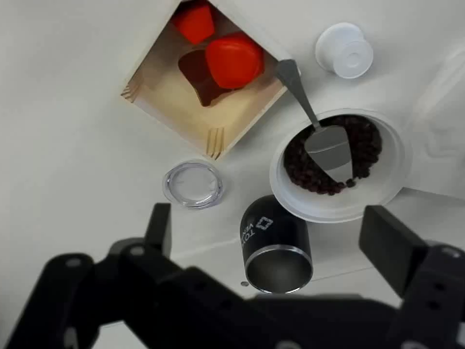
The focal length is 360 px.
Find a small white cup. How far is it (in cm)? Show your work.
Position in the image: (345, 55)
Edges: (322, 67), (364, 38)
Span in pixels = √((364 − 322)² + (67 − 38)²) = 51 px
True span ≈ 5.0 cm
Depth = focal length × true span ÷ span in pixels = 360 × 5.0 ÷ 51 = 35.3 cm
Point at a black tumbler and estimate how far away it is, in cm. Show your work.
Position in the image: (274, 231)
Edges: (242, 249), (308, 239)
Span in pixels = √((308 − 242)² + (249 − 239)²) = 67 px
True span ≈ 8.0 cm
Depth = focal length × true span ÷ span in pixels = 360 × 8.0 ÷ 67 = 43.0 cm
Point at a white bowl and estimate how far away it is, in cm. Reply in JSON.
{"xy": [321, 209], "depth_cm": 45.6}
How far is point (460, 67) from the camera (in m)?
0.378
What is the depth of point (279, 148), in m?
0.401
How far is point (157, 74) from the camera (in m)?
0.409
